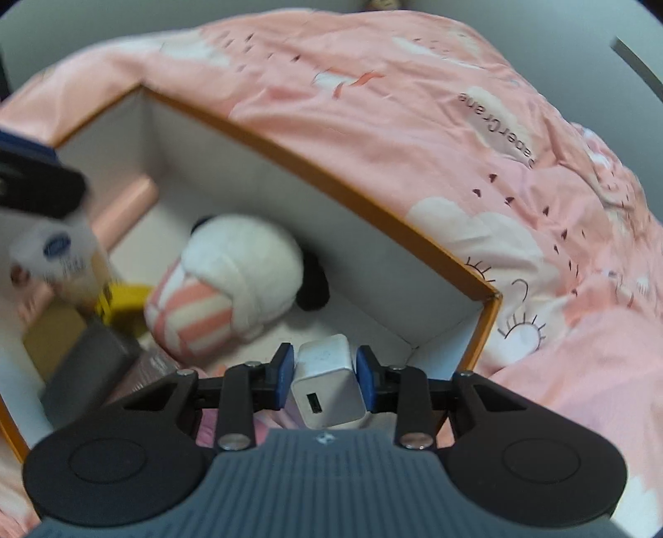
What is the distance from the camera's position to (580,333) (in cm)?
23.5

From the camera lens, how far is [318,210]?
18.1 centimetres

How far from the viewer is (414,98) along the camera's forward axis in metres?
0.417

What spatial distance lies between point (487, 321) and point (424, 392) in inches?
2.81

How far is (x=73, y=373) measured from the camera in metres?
0.129

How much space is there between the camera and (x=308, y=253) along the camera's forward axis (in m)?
0.214

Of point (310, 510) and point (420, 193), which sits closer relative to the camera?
point (310, 510)

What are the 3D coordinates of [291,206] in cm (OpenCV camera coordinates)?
(-2.1, -4.6, 19.4)

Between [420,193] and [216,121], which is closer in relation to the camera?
[216,121]

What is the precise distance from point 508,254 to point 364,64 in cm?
38.5

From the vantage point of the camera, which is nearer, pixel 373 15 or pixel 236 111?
pixel 236 111

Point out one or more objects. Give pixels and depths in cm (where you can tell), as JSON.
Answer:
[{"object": "yellow toy", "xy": [124, 301], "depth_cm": 17.2}, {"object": "orange-rimmed white box", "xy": [332, 186], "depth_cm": 15.7}, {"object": "white USB charger", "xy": [327, 380], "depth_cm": 13.3}, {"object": "blue label", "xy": [53, 252]}]

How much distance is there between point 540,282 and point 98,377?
37.0 cm

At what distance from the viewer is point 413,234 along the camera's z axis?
5.77 inches

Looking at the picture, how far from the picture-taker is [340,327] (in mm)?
235

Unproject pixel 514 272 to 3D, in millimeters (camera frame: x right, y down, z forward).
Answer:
(182, -6, 261)

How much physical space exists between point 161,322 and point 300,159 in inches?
4.74

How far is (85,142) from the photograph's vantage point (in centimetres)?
17.3
